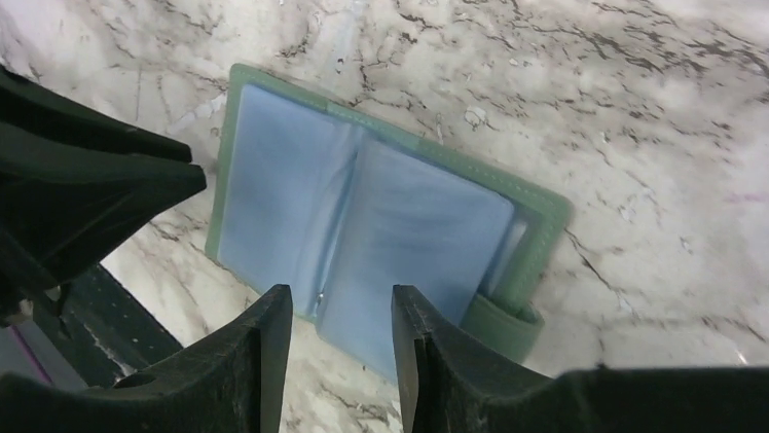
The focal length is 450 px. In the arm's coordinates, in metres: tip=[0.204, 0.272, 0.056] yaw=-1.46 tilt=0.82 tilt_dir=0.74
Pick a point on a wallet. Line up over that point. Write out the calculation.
Wallet: pixel (358, 209)
Going straight down, the gripper lands at: (392, 265)
Offset right in the image ≈ -0.017 m
Offset up in the image ≈ 0.021 m
Image right, in the arm's axes = (cos(yaw), sin(yaw)) = (cos(-1.46), sin(-1.46)) = (0.111, -0.994)
Image up, in the arm's axes = (-sin(yaw), cos(yaw)) = (0.994, 0.111)
Move = offset right × image right + offset up × image up = -0.017 × (0.111, -0.994) + 0.021 × (0.994, 0.111) = (0.019, 0.019) m
Goal = tip + move = (0.204, 0.272) + (0.019, 0.019) = (0.223, 0.291) m
Distance to move = √(0.019² + 0.019²) = 0.027 m
Lined up before moving (within 0.02 m)? 0.027 ≥ 0.02, so no
